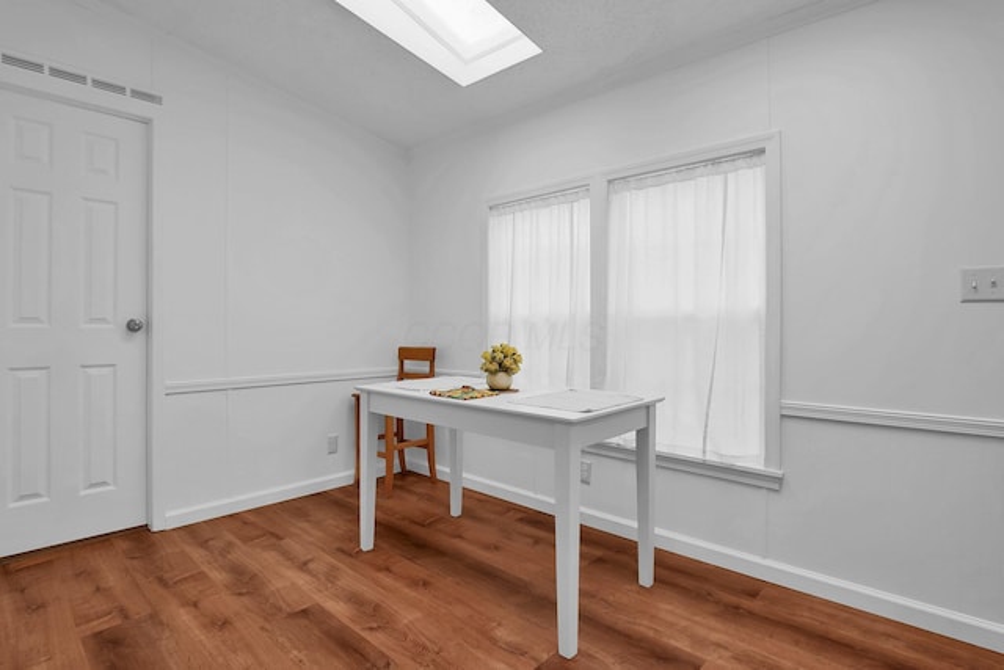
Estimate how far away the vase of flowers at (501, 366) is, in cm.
235.7
